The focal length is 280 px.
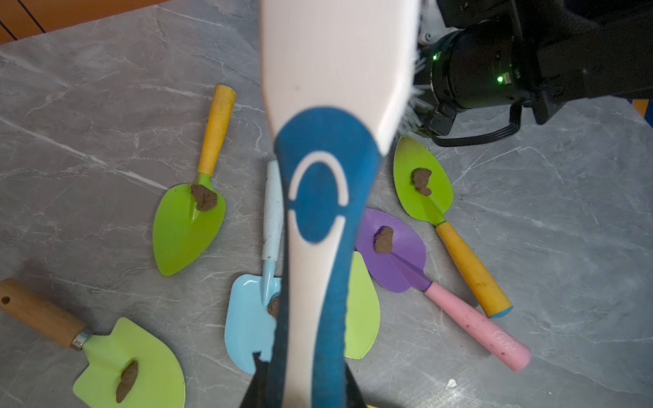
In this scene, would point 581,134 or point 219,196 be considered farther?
point 581,134

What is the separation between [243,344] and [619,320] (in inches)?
16.64

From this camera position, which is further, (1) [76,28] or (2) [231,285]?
(1) [76,28]

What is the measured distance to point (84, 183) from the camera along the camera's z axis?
11.71 inches

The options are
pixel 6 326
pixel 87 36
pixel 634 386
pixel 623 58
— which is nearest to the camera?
pixel 623 58

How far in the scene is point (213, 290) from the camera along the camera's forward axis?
0.281 meters

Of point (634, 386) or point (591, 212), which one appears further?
point (591, 212)

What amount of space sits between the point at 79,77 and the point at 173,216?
22.6cm

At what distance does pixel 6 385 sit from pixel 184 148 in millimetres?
267

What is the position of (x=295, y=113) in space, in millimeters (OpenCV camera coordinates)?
(-6, -16, 55)

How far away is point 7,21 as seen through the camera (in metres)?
0.341

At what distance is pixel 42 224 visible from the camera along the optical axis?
276 millimetres

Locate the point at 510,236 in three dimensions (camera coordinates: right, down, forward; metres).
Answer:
(0.222, 0.038, 0.359)

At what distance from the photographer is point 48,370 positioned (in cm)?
23.4

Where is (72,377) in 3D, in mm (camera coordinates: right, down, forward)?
(-234, 150, 235)

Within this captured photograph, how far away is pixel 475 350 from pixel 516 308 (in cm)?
7.0

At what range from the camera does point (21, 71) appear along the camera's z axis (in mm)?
332

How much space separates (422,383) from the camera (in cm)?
28.4

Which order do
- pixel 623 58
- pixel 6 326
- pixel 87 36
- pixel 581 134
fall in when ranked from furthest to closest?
pixel 581 134
pixel 87 36
pixel 6 326
pixel 623 58

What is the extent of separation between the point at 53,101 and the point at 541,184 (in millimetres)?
626

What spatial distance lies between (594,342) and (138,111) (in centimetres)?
58.7

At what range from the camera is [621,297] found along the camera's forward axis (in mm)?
355

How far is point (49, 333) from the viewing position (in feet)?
0.739
